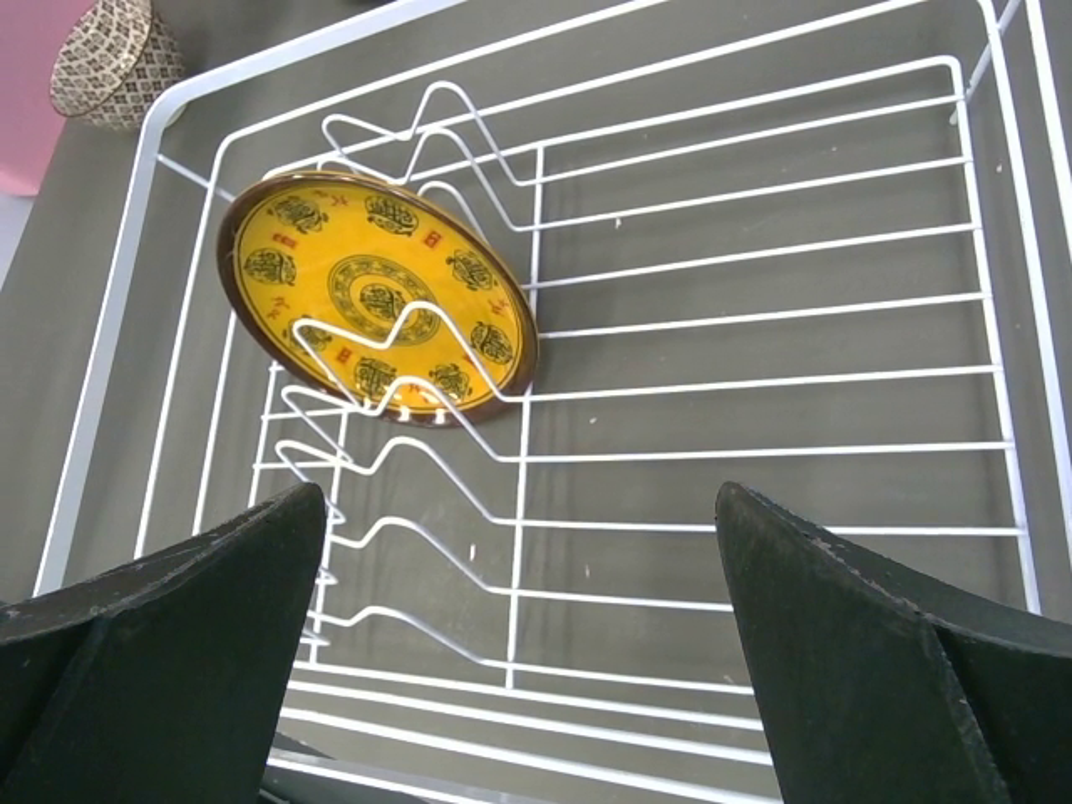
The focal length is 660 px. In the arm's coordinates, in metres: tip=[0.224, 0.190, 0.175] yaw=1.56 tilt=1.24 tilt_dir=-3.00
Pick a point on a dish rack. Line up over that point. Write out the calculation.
Dish rack: pixel (1004, 252)
Going straight down, the gripper lands at: (677, 563)
Error right in the image ~ 0.144 m
Error up in the image ~ 0.117 m
Image right, in the arm's axes = (cos(yaw), sin(yaw)) = (cos(1.56), sin(1.56)) = (0.011, 1.000)
Image up, in the arm's axes = (-sin(yaw), cos(yaw)) = (-1.000, 0.011)
Move = error right * image right + error up * image up = 0.144 * (0.011, 1.000) + 0.117 * (-1.000, 0.011) = (-0.115, 0.145) m
Goal = tip + move = (0.224, 0.190) + (-0.115, 0.145) = (0.109, 0.335) m
Length of the move = sqrt((-0.115)**2 + 0.145**2) = 0.185 m
Already lined up (within 0.02 m)? 0.185 >= 0.02, so no
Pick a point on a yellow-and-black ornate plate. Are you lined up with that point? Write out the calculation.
Yellow-and-black ornate plate: pixel (376, 292)
Going straight down, the gripper lands at: (677, 563)
Error right in the image ~ -0.113 m
Error up in the image ~ 0.121 m
Image right, in the arm's axes = (cos(yaw), sin(yaw)) = (cos(1.56), sin(1.56)) = (0.011, 1.000)
Image up, in the arm's axes = (-sin(yaw), cos(yaw)) = (-1.000, 0.011)
Move = error right * image right + error up * image up = -0.113 * (0.011, 1.000) + 0.121 * (-1.000, 0.011) = (-0.122, -0.112) m
Goal = tip + move = (0.224, 0.190) + (-0.122, -0.112) = (0.102, 0.078) m
Length of the move = sqrt((-0.122)**2 + (-0.112)**2) = 0.166 m
Lined up (within 0.02 m)? 0.166 >= 0.02, so no
